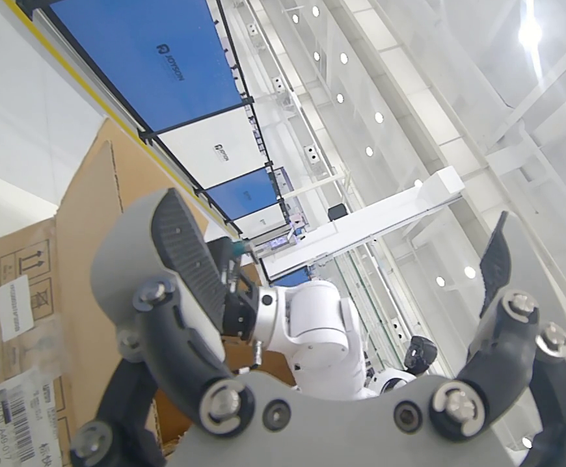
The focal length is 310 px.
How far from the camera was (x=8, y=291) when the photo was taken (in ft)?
1.00

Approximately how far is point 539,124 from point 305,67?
5409 millimetres

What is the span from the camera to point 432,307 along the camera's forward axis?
20.908ft

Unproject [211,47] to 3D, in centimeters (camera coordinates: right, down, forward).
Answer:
(-61.0, -152.9, 252.1)

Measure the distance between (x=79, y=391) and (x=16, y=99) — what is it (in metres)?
2.00

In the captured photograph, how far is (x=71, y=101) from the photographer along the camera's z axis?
2.19 metres

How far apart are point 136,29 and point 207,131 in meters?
1.26

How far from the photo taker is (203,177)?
4.19m

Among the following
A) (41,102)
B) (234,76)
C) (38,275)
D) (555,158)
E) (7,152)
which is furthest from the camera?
(555,158)

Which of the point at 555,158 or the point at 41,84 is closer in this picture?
the point at 41,84

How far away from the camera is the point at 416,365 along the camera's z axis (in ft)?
6.48

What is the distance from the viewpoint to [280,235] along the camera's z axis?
658.0 centimetres

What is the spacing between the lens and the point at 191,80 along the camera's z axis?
276.4 cm

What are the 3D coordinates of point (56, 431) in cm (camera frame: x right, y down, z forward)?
(-16.3, 14.2, 25.7)

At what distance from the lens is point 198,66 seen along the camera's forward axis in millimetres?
2659

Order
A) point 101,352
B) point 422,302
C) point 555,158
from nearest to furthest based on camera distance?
point 101,352 → point 555,158 → point 422,302

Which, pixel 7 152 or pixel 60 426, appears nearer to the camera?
pixel 60 426

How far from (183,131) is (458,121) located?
14.329 ft

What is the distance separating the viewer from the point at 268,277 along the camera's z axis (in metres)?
6.79

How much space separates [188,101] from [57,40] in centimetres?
103.8

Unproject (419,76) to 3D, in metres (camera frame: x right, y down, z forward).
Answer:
(2.472, -2.882, 5.099)

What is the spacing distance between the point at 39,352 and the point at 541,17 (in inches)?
202.06

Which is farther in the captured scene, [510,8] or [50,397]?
[510,8]
